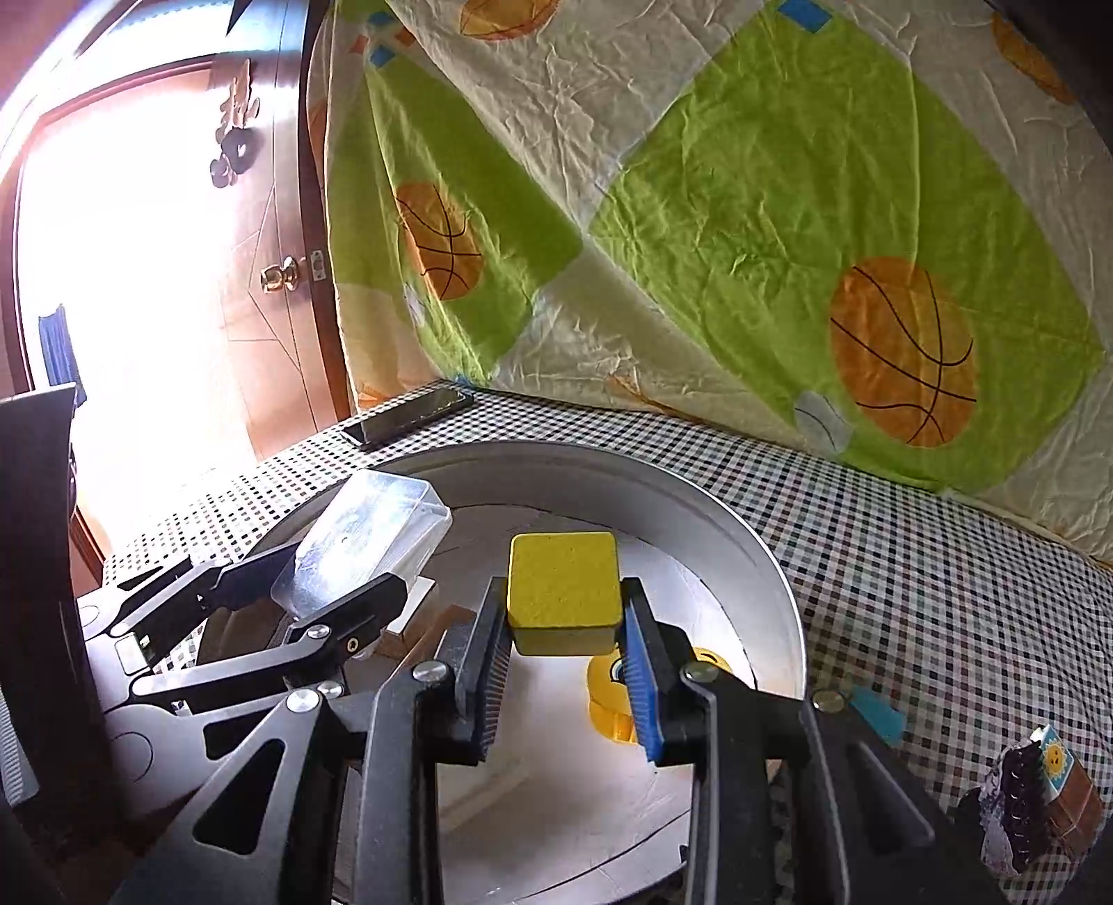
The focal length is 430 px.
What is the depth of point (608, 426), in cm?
44.5
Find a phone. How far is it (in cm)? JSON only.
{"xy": [411, 416], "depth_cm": 47.8}
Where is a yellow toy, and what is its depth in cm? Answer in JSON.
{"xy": [606, 711], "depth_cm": 15.3}
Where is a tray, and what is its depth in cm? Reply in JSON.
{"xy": [766, 578], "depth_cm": 17.6}
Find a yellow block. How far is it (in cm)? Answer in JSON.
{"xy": [564, 592], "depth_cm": 10.7}
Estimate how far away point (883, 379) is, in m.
0.280
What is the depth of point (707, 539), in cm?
22.3
